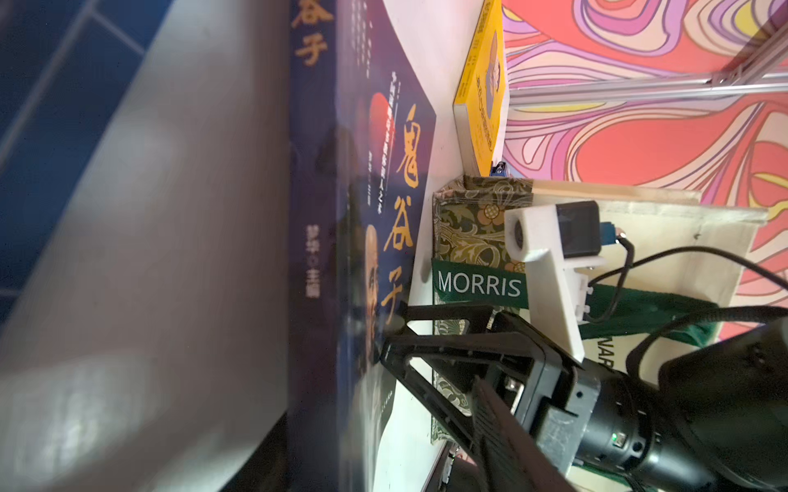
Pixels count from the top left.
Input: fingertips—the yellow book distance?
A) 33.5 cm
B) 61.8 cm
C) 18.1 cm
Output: A
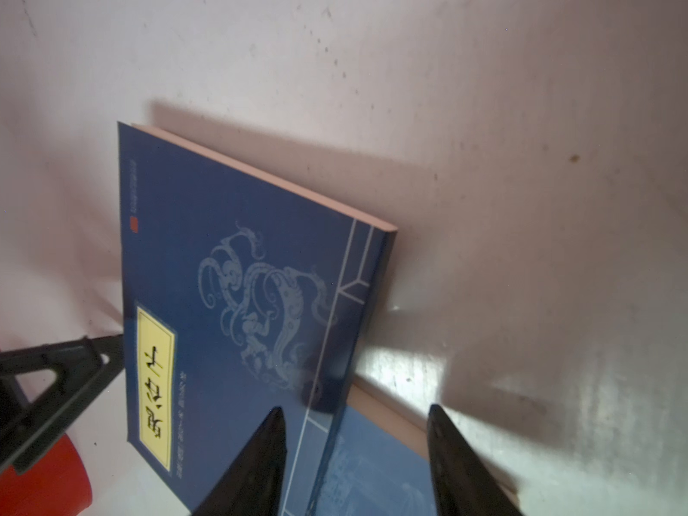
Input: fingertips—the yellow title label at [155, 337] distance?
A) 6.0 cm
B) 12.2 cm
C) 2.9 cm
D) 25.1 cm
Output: B
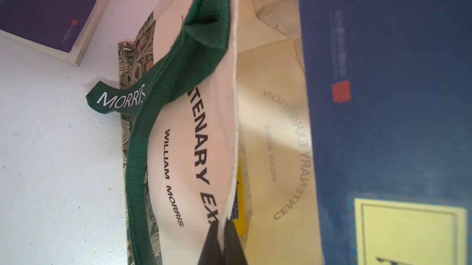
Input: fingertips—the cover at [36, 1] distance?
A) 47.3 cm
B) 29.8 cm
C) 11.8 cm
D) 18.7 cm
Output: B
